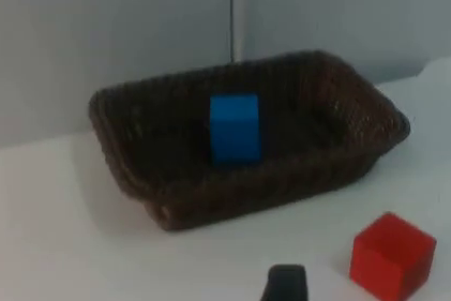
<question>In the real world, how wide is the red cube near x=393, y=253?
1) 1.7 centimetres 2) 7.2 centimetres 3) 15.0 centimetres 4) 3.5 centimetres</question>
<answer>2</answer>
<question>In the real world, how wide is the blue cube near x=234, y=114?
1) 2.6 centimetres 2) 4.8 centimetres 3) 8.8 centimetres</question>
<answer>2</answer>
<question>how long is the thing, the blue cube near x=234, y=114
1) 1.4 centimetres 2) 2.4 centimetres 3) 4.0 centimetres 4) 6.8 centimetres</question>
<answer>4</answer>
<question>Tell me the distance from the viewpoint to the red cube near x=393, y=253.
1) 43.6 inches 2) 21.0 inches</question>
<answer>2</answer>
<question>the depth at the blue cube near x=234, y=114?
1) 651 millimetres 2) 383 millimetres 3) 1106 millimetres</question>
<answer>1</answer>
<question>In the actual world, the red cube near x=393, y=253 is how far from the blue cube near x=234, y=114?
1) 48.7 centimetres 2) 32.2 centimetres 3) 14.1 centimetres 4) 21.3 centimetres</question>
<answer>4</answer>
